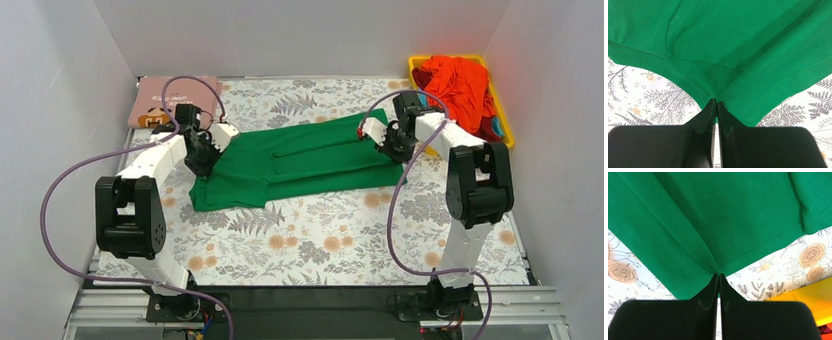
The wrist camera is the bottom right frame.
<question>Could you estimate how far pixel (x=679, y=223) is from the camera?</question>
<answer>12.8 cm</answer>
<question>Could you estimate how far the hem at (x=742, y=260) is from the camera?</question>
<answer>16.8 cm</answer>
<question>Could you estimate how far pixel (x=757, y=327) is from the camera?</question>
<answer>3.0 cm</answer>
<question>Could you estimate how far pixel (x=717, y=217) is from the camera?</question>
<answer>13.8 cm</answer>
